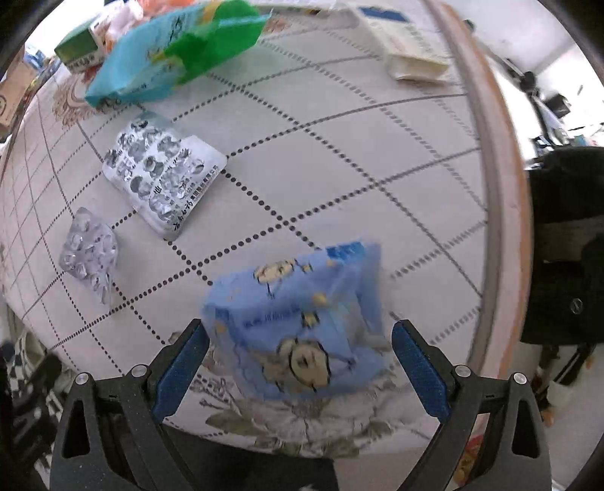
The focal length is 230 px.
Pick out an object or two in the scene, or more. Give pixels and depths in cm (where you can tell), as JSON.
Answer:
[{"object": "green box", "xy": [79, 49]}, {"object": "printed foil blister pack", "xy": [166, 181], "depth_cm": 13.2}, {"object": "clear blister pack", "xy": [89, 253]}, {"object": "white box", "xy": [412, 49]}, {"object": "round table", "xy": [487, 189], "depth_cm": 14.0}]

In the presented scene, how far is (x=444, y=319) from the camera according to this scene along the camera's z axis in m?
0.14

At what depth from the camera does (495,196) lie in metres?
0.14

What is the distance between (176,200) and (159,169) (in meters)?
0.03

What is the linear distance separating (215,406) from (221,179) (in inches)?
5.93

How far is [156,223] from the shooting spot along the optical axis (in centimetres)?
13.1

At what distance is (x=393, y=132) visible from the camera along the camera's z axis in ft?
0.45

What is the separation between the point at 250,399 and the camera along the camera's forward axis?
5.13 inches

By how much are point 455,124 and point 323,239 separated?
6.05 inches

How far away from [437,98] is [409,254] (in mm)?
143

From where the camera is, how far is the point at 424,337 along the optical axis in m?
0.14

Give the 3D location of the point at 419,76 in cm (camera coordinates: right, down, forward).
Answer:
(10.4, -15.8, 13.9)

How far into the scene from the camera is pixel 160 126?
0.13 metres

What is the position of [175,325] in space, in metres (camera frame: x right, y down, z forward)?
(-0.081, 0.044, 0.130)

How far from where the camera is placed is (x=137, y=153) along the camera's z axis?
13.1 centimetres
